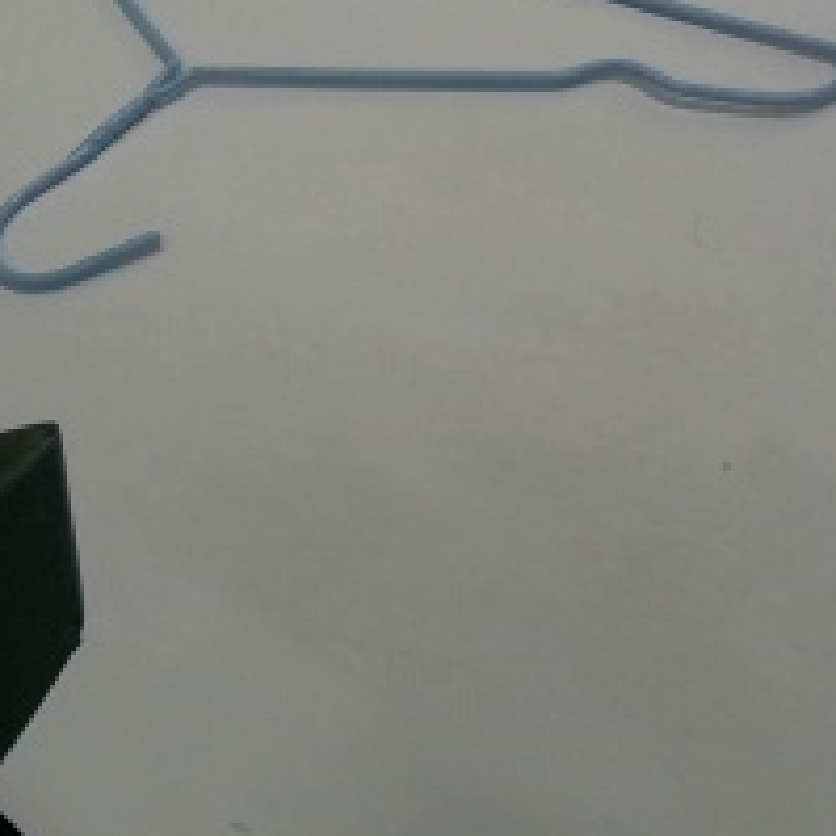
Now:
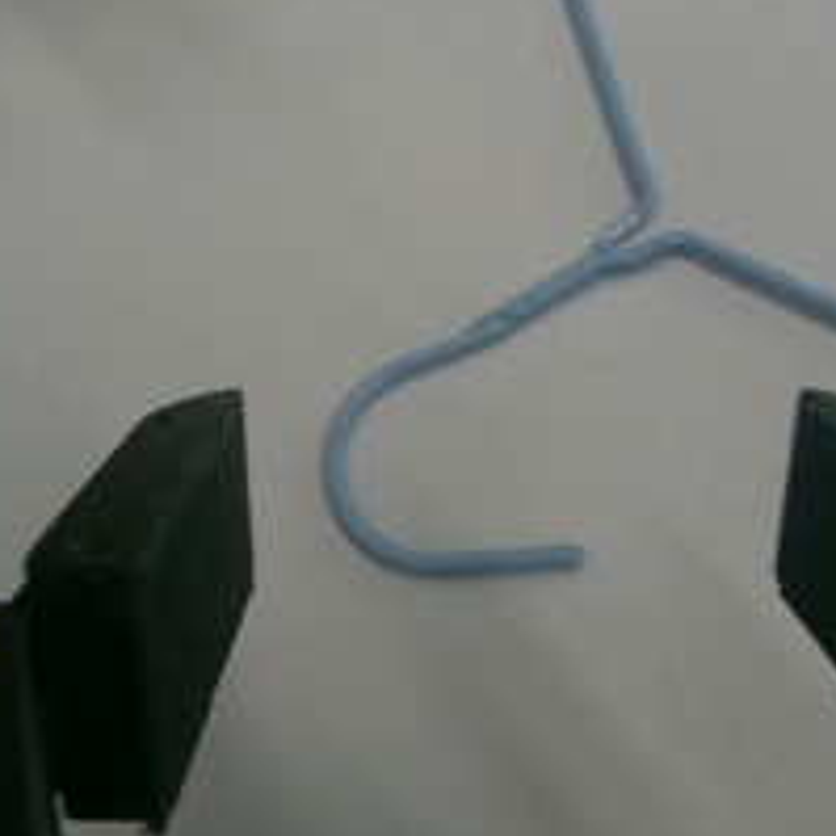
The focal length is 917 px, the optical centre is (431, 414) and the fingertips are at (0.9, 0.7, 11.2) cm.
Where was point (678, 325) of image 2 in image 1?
[209, 115]
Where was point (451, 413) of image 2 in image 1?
[67, 202]
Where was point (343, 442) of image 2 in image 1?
out of view
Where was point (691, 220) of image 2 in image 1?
[206, 60]
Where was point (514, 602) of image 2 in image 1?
[125, 284]
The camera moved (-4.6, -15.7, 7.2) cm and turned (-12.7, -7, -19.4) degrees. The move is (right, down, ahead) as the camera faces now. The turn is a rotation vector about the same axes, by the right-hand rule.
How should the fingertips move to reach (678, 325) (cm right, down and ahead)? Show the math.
Match in image 1: (209, 115)
Lens distortion: small
With the camera's turn undone = (209, 115) rotated by (12.7, 7, 19.4) degrees = (463, -167)
Parallax in y = -167 - 325 = -492 px
Pixels from centre = -167 - 414 = -581 px
Depth = (focal length × move down - pixels from centre × move ahead) / parallax = (917 × (-15.7) - (-581) × 7.2) / (-492) = (-14396.9 - (-4183.2)) / (-492) = -10213.7 / (-492) = 20.8 cm
Right of the camera = (x - centre x) × depth / focal length = (678 - 431) × 20.8 / 917 = 5.6 cm
Down from the camera = (y - centre y) × depth / focal length = (325 - 414) × 20.8 / 917 = -2.0 cm
From the fingertips = (right, down, depth) - fingertips = (5.6, -2.0, 20.8) - (0.9, 0.7, 11.2) = (4.7, -2.7, 9.6) cm
Between the fingers? no
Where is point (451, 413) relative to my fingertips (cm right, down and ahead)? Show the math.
Match in image 1: (67, 202)
Lens distortion: small
With the camera's turn undone = (67, 202) rotated by (12.7, 7, 19.4) degrees = (292, -112)
Parallax in y = -112 - 413 = -525 px
Pixels from centre = -112 - 414 = -526 px
Depth = (focal length × move down - pixels from centre × move ahead) / parallax = (917 × (-15.7) - (-526) × 7.2) / (-525) = (-14396.9 - (-3787.2)) / (-525) = -10609.7 / (-525) = 20.2 cm
Right of the camera = (x - centre x) × depth / focal length = (451 - 431) × 20.2 / 917 = 0.4 cm
Down from the camera = (y - centre y) × depth / focal length = (413 - 414) × 20.2 / 917 = 0.0 cm
From the fingertips = (right, down, depth) - fingertips = (0.4, 0.0, 20.2) - (0.9, 0.7, 11.2) = (-0.5, -0.7, 9.0) cm
Between the fingers? no
